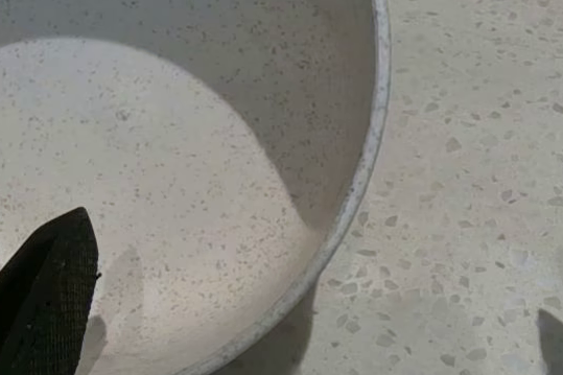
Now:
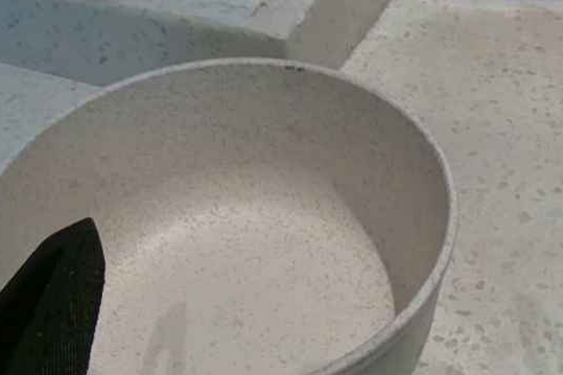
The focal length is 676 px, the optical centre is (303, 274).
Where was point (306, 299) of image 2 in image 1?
[182, 231]
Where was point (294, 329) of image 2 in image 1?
[162, 266]
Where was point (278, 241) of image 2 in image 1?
[158, 163]
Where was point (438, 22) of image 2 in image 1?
out of view
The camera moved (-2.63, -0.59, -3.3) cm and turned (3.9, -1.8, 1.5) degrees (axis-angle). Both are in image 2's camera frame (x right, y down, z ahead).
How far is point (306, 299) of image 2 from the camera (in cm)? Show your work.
In image 1: (182, 231)
Lens distortion: small
Corrected for the turn = (182, 231) rotated by (-3.9, 1.8, -1.5) degrees = (204, 280)
Shift in x = 204 - 306 = -102 px
Pixels from centre = 204 - 303 = -99 px
Depth = (focal length · move right - pixels from centre · move ahead) / shift = (676 · (-2.63) - (-99) · (-3.3)) / (-102) = (-1777.88 - 326.7) / (-102) = -2104.58 / (-102) = 20.6 cm
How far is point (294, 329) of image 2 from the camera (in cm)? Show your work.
In image 1: (162, 266)
Lens distortion: small
Corrected for the turn = (162, 266) rotated by (-3.9, 1.8, -1.5) degrees = (184, 315)
Shift in x = 184 - 294 = -110 px
Pixels from centre = 184 - 303 = -119 px
Depth = (focal length · move right - pixels from centre · move ahead) / shift = (676 · (-2.63) - (-119) · (-3.3)) / (-110) = (-1777.88 - 392.7) / (-110) = -2170.58 / (-110) = 19.7 cm
